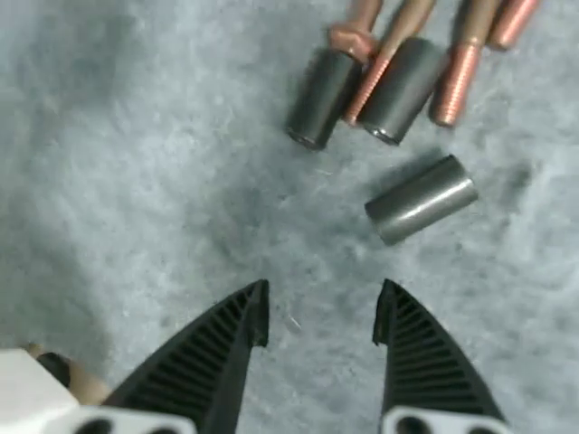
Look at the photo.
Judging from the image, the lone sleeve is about 34 mm long.
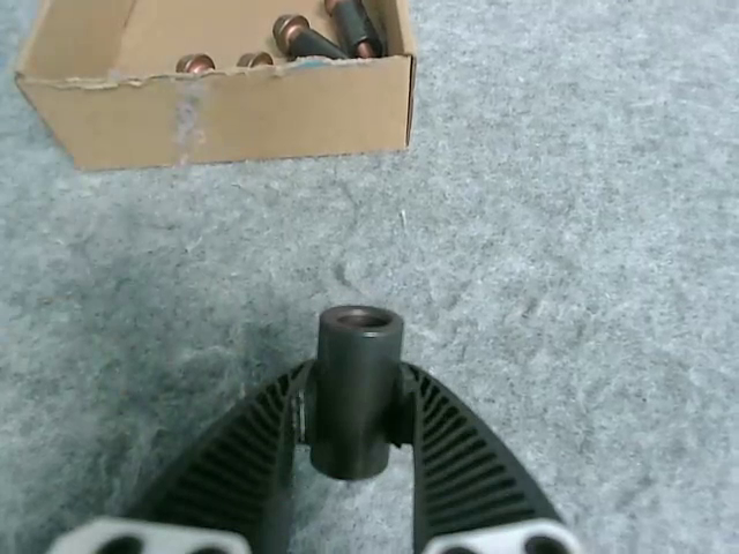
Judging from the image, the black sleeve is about 39 mm long.
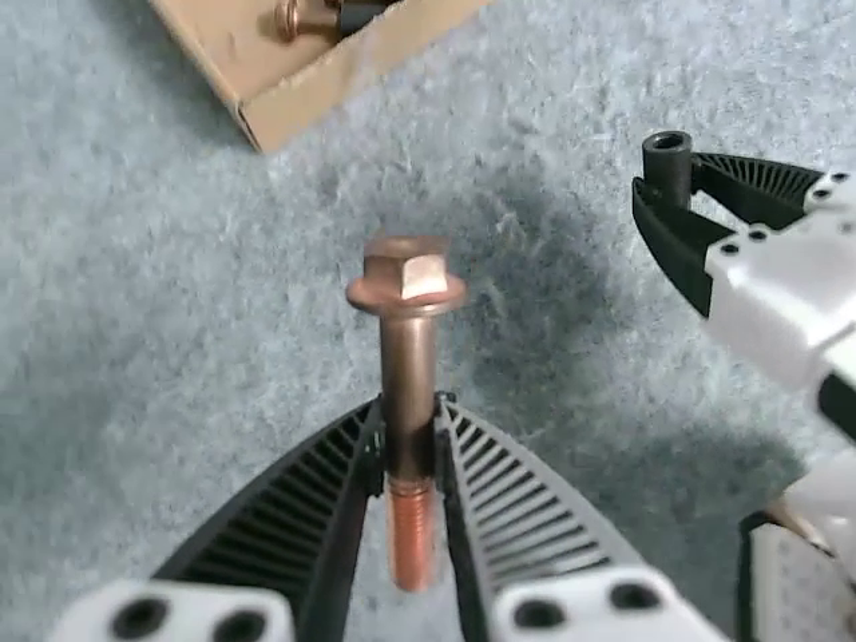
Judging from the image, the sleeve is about 27 mm long.
